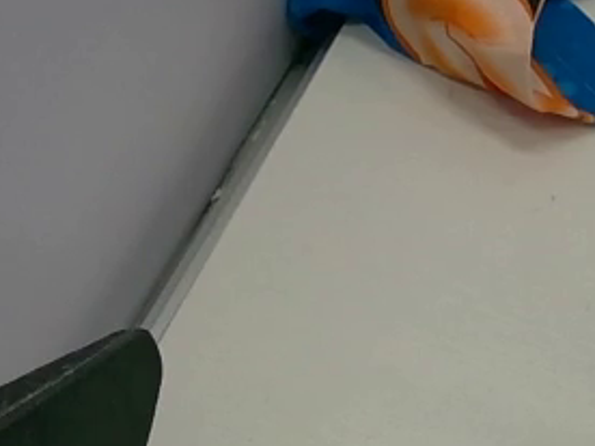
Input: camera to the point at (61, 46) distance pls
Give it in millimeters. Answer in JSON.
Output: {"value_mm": 430}
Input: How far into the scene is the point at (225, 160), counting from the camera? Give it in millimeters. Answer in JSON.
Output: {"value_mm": 634}
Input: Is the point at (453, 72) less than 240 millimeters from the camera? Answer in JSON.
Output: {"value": false}
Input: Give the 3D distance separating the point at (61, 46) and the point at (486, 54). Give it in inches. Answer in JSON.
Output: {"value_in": 10.1}
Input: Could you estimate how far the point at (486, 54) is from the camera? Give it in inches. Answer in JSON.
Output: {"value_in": 21.1}
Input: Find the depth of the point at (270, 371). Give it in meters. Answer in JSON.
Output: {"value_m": 0.505}
